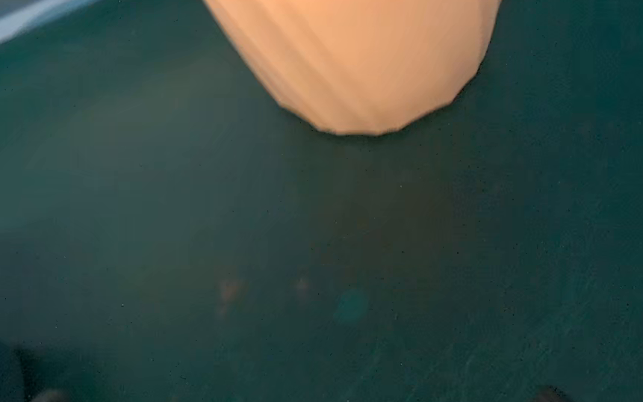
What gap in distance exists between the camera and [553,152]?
290mm

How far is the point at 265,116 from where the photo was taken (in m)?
0.339

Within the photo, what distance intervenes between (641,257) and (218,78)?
10.92 inches

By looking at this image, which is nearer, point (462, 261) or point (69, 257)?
point (462, 261)

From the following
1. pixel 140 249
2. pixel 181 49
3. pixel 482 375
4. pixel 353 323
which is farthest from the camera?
pixel 181 49

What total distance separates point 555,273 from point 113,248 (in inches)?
9.94

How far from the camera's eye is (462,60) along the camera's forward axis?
0.910 ft

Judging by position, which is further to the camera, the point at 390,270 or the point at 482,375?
the point at 390,270

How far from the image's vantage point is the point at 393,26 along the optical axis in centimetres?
22.7

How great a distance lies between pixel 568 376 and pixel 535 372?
13 mm

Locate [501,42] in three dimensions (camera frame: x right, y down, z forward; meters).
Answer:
(0.116, -0.097, 0.330)

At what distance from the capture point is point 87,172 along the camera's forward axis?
1.141 ft

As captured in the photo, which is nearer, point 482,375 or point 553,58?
point 482,375

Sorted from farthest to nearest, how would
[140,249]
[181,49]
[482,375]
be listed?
1. [181,49]
2. [140,249]
3. [482,375]

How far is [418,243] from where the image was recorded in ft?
0.919

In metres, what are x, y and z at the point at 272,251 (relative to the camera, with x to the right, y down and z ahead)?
(-0.029, 0.026, 0.293)

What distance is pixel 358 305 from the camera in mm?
271

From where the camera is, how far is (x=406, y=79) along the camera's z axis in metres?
0.268

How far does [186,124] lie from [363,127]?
0.133 m

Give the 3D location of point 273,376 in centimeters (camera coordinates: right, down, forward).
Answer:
(-2.5, 8.1, 26.2)

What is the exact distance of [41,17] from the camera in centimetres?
43.0

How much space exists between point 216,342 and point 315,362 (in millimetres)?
55

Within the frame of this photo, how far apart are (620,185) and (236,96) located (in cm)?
23.9
